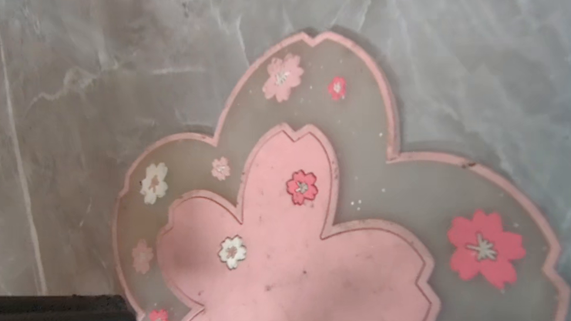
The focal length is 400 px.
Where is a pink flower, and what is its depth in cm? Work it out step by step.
Position in the image: (490, 246)
Opposite edges: (478, 272), (494, 213)
Size in pixels = sqrt((494 - 478)**2 + (272 - 213)**2) = 61 px
Real size ~ 1.4 cm
Distance = focal length * real size / size in pixels = 400 * 1.4 / 61 = 9.2 cm
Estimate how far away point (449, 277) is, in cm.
10.1
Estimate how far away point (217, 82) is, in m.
0.14
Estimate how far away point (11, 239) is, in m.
0.19
